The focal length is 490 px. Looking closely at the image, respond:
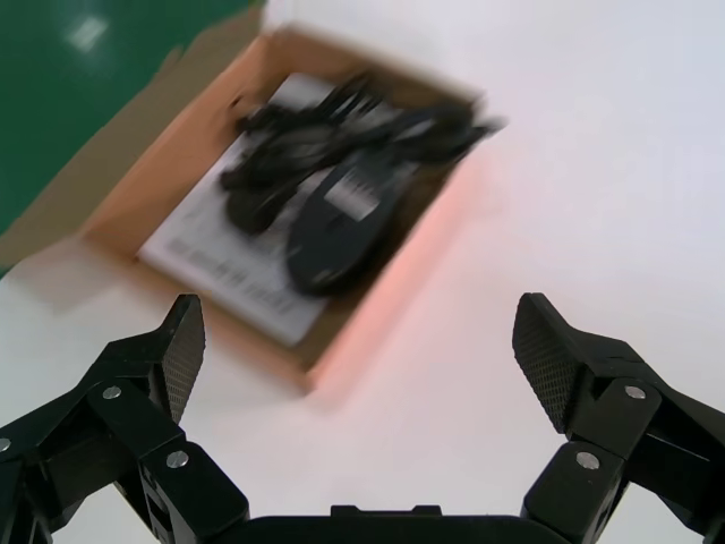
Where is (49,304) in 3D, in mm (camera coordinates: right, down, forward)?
(-234, 24, 351)

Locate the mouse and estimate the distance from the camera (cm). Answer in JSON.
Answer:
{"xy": [349, 217], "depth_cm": 32.8}

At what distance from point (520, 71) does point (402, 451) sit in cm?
32.6

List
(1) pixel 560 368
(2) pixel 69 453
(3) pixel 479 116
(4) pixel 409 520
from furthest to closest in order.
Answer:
1. (3) pixel 479 116
2. (1) pixel 560 368
3. (2) pixel 69 453
4. (4) pixel 409 520

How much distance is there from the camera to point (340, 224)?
12.89 inches

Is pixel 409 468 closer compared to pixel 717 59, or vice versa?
pixel 409 468

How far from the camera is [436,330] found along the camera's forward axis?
33.3cm

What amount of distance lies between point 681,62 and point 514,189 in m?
0.19

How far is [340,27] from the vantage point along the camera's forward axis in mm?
456

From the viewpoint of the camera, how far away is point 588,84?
0.42 m

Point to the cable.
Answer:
(337, 126)

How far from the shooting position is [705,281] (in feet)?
1.14

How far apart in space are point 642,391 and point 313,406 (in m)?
0.23

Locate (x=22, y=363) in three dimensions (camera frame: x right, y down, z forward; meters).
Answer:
(-0.242, 0.065, 0.331)

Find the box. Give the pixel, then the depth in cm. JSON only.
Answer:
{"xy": [146, 170], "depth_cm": 34.7}

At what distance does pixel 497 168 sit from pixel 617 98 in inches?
4.80

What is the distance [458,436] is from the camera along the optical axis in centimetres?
30.5

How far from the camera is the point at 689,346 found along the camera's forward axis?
1.078 feet

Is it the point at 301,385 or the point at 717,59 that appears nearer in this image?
the point at 301,385

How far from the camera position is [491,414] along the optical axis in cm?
31.0
